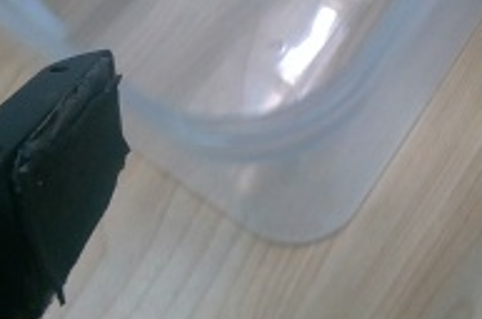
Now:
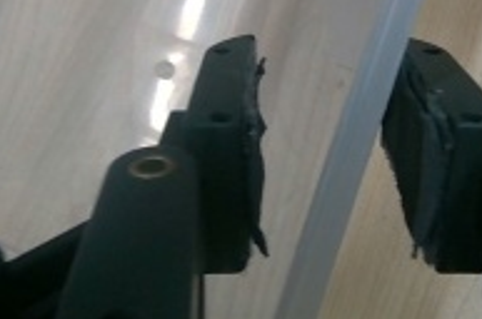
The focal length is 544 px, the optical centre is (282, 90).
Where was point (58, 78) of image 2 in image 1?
[197, 39]
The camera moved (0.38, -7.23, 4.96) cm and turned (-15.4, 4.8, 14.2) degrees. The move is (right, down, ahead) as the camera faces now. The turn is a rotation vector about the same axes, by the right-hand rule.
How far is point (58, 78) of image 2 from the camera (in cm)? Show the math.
Match in image 1: (197, 39)
Lens distortion: small
With the camera's turn undone = (197, 39) rotated by (15.4, -4.8, -14.2) degrees = (113, -86)
Disparity in y = -86 - 78 = -164 px
Pixels from centre = -86 - 90 = -176 px
Depth = (focal length × move down - pixels from centre × move ahead) / disparity = (544 × (-7.23) - (-176) × 4.96) / (-164) = (-3933.12 - (-872.96)) / (-164) = -3060.16 / (-164) = 18.7 cm
